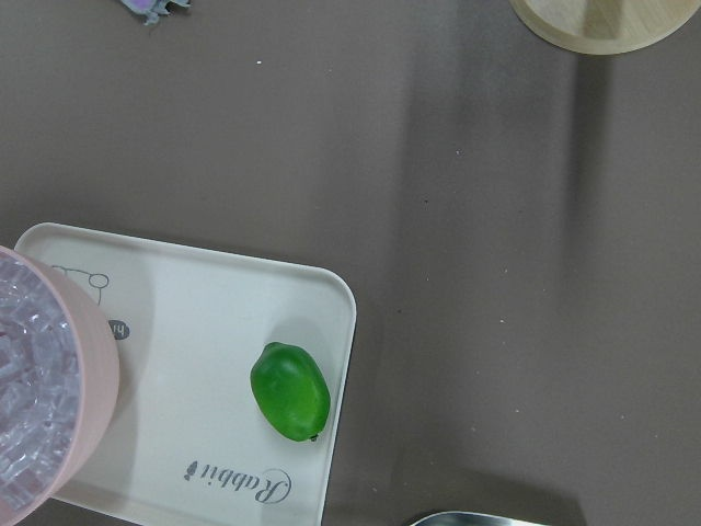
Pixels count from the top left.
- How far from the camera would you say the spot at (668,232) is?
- 35.3 cm.
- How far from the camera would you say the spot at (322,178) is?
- 40.4 cm.
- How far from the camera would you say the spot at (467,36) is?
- 39.2 cm.
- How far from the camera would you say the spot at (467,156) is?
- 38.4 cm.
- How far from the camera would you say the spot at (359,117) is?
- 40.2 cm.
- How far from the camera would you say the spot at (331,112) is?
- 40.7 cm.
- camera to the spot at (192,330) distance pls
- 41.1 cm.
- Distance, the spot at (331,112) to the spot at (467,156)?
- 11.4 cm.
